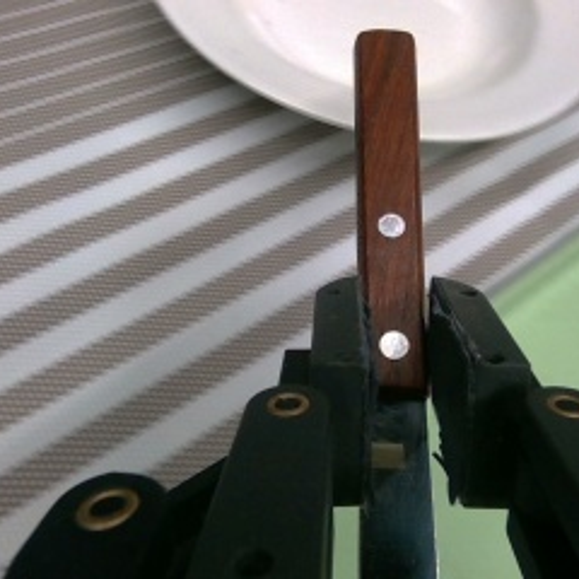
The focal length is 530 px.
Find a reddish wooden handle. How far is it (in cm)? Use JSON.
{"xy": [389, 247], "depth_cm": 9.7}
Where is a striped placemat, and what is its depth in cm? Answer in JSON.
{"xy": [95, 208], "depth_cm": 19.1}
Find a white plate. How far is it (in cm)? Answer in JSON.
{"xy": [507, 51], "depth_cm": 24.7}
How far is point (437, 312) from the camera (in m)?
0.09
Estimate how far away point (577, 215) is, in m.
0.23
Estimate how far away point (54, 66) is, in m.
0.22
